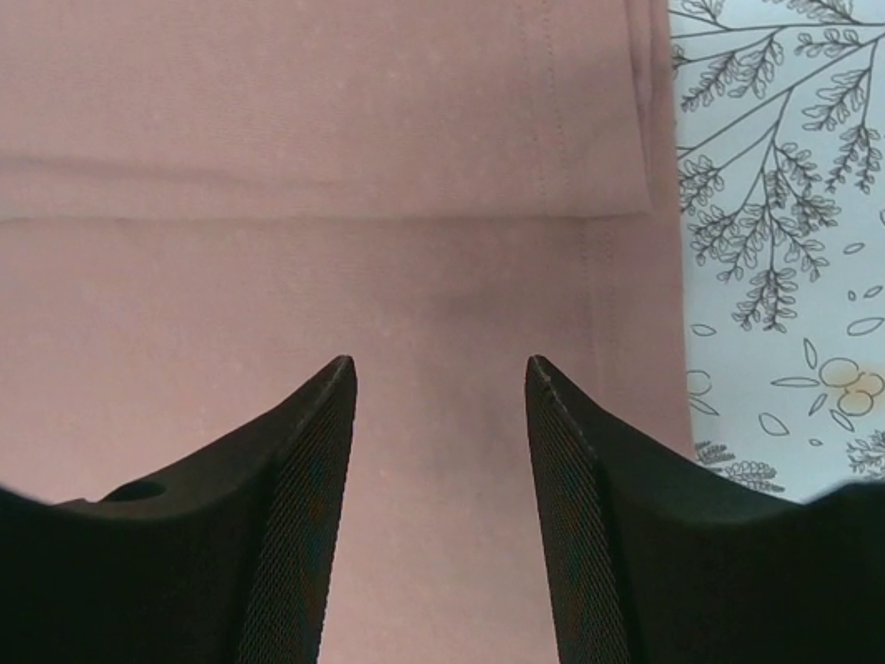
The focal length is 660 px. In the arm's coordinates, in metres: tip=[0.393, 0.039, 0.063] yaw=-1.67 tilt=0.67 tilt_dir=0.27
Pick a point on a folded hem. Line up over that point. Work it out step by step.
Folded hem: pixel (553, 65)
Where the gripper would land: (487, 309)
Gap right in the image ≈ 0.017 m
Gap up in the image ≈ 0.069 m
Image right, in the arm's axes = (cos(yaw), sin(yaw)) = (cos(-1.67), sin(-1.67)) = (-0.099, -0.995)
Image up, in the arm's axes = (-sin(yaw), cos(yaw)) = (0.995, -0.099)
Move = gap right · image right + gap up · image up = 0.017 · (-0.099, -0.995) + 0.069 · (0.995, -0.099) = (0.067, -0.024) m
Goal = tip + move = (0.393, 0.039) + (0.067, -0.024) = (0.460, 0.015) m
Distance to move = √(0.067² + (-0.024)²) = 0.071 m
Already lined up (within 0.02 m)? 0.071 ≥ 0.02, so no
